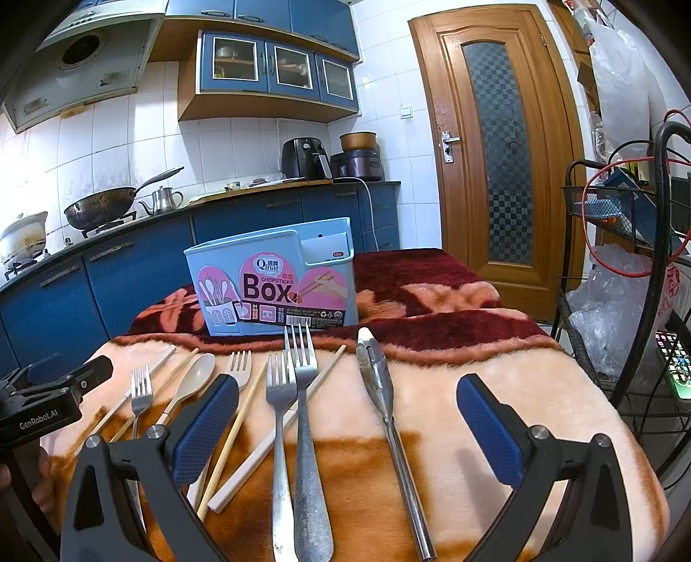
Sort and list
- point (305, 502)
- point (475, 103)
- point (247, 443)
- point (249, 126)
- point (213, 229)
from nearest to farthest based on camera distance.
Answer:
point (305, 502)
point (247, 443)
point (213, 229)
point (475, 103)
point (249, 126)

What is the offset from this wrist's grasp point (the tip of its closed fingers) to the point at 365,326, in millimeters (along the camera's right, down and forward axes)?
(18, -10, 138)

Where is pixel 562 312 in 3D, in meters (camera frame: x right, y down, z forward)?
(0.416, 0.024, 0.385)

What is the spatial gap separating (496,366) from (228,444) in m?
0.200

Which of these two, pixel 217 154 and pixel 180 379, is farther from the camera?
pixel 217 154

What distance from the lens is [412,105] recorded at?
4.049ft

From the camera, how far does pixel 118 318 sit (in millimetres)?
569

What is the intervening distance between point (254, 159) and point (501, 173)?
4.434ft

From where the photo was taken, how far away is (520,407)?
0.136 meters

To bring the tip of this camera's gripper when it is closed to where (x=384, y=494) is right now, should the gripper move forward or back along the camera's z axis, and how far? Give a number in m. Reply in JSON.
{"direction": "back", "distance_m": 0.025}

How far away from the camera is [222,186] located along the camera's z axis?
1205mm

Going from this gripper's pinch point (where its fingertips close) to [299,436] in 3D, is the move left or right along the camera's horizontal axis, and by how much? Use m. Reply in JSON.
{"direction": "left", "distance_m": 0.029}

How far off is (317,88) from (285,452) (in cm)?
165.5

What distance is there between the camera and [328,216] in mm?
1163

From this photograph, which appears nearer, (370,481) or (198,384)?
(370,481)

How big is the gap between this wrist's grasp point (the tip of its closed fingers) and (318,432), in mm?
53

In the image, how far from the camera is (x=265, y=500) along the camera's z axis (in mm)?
103

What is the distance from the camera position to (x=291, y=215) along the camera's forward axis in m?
1.009

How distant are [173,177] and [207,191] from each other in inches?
8.21

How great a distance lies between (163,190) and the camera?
90.7 cm

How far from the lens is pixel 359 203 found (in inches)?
51.45

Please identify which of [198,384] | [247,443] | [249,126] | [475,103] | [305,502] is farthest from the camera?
[249,126]

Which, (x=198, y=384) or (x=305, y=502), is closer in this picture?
(x=305, y=502)

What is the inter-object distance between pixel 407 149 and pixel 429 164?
174mm

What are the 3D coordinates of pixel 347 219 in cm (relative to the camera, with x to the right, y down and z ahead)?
(0.2, -8.9, 28.4)

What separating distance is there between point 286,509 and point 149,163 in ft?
4.647

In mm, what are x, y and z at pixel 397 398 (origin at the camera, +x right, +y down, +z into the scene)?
(35, 67, 170)
